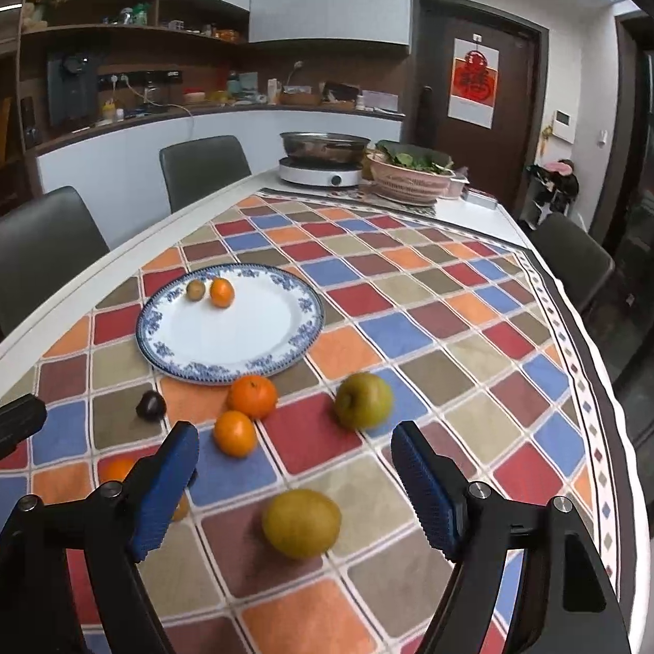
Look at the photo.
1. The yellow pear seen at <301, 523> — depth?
16.2 centimetres
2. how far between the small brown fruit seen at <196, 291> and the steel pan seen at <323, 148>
58.0 centimetres
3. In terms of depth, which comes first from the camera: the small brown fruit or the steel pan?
the small brown fruit
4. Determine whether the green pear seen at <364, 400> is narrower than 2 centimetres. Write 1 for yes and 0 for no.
0
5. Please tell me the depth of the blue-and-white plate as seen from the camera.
36.4 centimetres
